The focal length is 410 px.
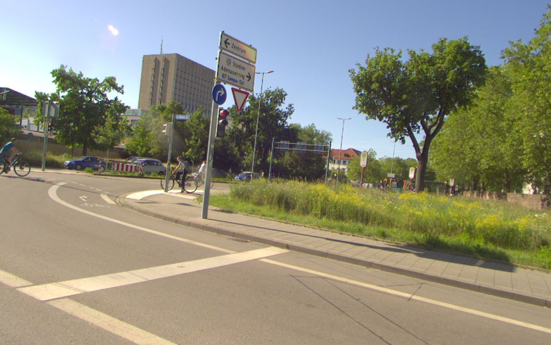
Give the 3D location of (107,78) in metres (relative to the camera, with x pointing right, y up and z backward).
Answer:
(-22.37, 12.09, -54.15)

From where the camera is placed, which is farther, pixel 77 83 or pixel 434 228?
pixel 77 83

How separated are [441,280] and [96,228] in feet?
23.8

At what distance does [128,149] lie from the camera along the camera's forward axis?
233 ft

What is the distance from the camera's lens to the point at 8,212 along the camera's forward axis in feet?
30.8

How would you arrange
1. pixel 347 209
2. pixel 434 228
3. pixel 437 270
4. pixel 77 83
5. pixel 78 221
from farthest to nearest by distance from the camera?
pixel 77 83 > pixel 347 209 > pixel 434 228 > pixel 78 221 > pixel 437 270

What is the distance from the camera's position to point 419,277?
8.31m

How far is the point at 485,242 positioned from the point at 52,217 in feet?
37.2

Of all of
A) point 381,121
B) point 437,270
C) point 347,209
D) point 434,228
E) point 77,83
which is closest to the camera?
point 437,270

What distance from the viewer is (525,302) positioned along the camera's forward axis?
7.47 meters

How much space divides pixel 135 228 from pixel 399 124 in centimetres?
1911

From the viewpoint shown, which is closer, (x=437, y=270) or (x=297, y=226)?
(x=437, y=270)

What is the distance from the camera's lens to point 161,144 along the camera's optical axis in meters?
66.9

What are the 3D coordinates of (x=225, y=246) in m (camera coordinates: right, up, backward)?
(-1.10, -1.53, -8.90)

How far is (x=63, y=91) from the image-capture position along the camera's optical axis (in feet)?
167

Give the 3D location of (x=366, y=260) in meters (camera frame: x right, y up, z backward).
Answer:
(1.93, -1.80, -8.94)

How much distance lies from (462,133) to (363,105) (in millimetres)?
25737

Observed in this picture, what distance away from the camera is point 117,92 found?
2156 inches

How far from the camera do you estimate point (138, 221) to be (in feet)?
35.8

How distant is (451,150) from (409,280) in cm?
5087

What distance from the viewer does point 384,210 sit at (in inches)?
543

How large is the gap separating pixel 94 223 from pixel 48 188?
25.1 feet

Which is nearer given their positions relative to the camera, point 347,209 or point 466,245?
point 466,245
